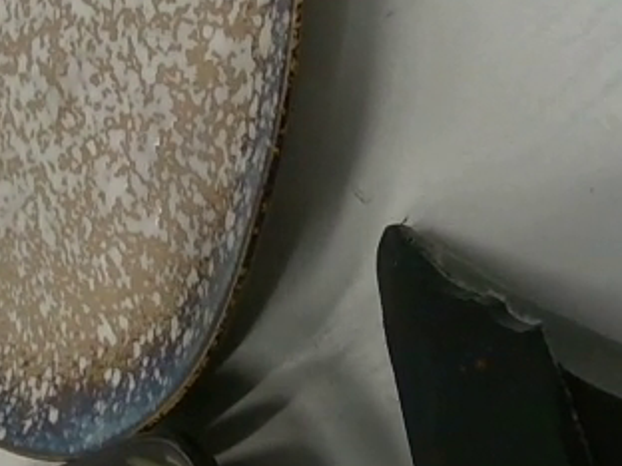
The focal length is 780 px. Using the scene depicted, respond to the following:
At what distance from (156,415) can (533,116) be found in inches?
4.06

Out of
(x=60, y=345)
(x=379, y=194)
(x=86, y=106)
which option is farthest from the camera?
(x=60, y=345)

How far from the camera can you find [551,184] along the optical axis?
0.435ft

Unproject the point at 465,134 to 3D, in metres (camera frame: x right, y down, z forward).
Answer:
(0.027, -0.018, 0.141)

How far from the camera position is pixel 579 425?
7.7 centimetres

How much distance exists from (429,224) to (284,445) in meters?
0.066

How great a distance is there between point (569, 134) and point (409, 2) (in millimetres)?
38

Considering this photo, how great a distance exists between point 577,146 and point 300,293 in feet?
0.223

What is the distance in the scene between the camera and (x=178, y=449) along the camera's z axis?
16.3 cm

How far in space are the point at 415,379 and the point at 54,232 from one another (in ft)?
0.428

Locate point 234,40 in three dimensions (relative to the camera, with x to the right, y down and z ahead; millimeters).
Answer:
(-16, -40, 160)

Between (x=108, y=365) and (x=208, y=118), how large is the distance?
3.04 inches

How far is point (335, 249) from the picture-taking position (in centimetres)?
16.4

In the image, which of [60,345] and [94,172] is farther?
[60,345]

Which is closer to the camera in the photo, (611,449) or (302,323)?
(611,449)

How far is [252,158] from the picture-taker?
0.502 feet

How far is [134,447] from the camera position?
176mm

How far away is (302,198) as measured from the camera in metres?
0.168

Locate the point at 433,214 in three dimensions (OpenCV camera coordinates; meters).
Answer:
(0.022, -0.004, 0.148)

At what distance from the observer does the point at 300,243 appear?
17.1 centimetres

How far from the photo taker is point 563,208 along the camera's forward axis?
0.132 meters

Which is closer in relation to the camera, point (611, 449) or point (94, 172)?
point (611, 449)

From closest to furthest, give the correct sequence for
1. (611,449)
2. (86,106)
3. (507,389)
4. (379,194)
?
(611,449) → (507,389) → (379,194) → (86,106)
